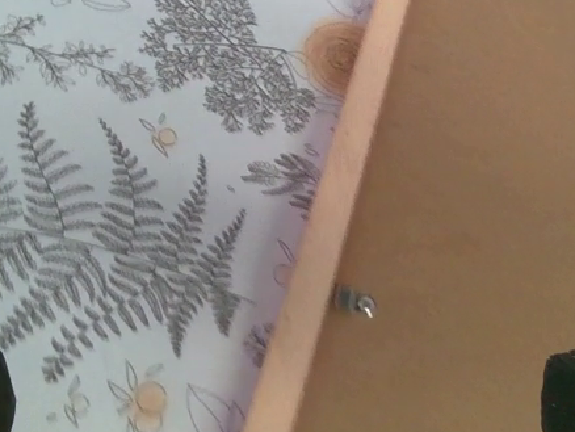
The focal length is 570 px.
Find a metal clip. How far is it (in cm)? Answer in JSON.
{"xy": [352, 302], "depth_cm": 22.0}
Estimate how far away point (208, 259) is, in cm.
22.1
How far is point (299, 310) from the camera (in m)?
0.213
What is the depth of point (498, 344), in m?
0.229
